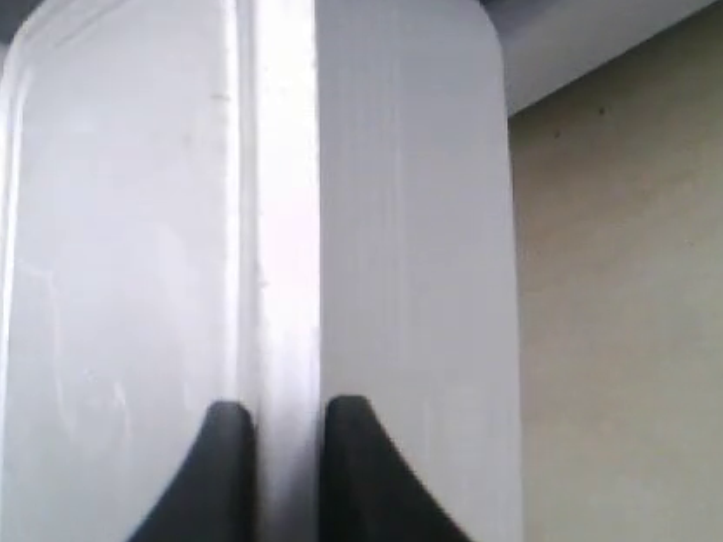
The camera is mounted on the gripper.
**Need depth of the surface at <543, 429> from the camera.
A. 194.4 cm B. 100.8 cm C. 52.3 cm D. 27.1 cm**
D

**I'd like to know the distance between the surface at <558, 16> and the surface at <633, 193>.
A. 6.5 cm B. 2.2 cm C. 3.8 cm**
A

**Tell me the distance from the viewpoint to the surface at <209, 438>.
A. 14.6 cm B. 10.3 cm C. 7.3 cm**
B

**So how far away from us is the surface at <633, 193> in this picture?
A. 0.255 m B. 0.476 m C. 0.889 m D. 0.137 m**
A

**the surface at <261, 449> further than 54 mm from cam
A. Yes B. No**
A

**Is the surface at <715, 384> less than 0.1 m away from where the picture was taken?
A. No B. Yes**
A

